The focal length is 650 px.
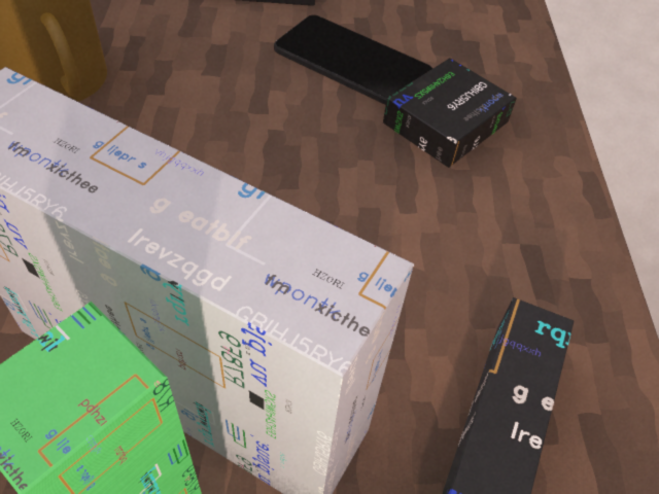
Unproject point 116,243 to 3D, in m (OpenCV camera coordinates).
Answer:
(-0.085, -0.001, 0.262)

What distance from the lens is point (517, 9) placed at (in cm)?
70.2

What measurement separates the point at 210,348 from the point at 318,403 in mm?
54

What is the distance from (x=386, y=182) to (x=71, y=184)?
0.30m

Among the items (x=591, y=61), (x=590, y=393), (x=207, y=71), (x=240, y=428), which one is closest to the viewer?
(x=240, y=428)

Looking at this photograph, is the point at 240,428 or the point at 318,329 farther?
the point at 240,428

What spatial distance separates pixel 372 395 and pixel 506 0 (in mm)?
536

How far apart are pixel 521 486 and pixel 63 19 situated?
1.526ft

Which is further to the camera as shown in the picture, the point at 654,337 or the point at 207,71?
the point at 207,71

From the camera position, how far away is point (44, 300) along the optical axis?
35.5cm

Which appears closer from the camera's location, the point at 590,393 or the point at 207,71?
the point at 590,393

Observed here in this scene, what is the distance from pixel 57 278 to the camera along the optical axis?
320 mm

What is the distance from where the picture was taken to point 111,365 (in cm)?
19.6

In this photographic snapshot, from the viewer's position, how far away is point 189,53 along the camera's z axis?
62.1 cm

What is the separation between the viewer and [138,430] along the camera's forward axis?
0.20m

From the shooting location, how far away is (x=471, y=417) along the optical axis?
0.39m

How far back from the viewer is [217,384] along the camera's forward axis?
30.5 centimetres

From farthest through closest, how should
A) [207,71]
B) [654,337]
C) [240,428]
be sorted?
1. [207,71]
2. [654,337]
3. [240,428]

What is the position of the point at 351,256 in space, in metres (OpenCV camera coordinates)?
(0.009, 0.004, 0.265)

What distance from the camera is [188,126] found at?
559mm

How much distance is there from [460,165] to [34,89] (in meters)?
0.34

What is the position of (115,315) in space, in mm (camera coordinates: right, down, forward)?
(-102, 33, 313)

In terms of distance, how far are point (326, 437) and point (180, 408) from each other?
0.379ft
